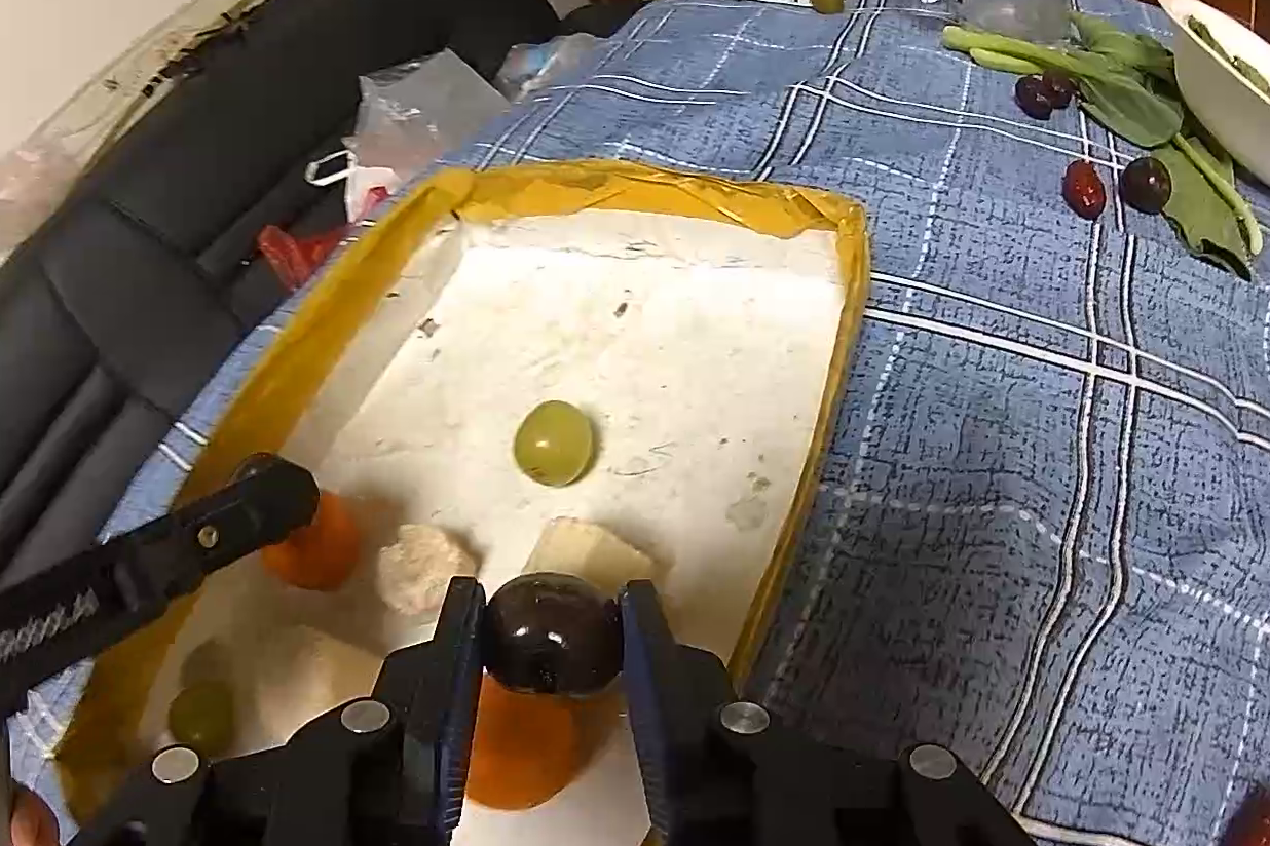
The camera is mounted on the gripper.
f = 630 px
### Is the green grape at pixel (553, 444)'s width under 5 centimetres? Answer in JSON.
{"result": true}

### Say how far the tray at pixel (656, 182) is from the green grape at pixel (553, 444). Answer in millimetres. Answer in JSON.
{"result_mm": 106}

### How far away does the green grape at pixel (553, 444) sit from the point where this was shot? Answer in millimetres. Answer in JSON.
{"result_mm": 190}

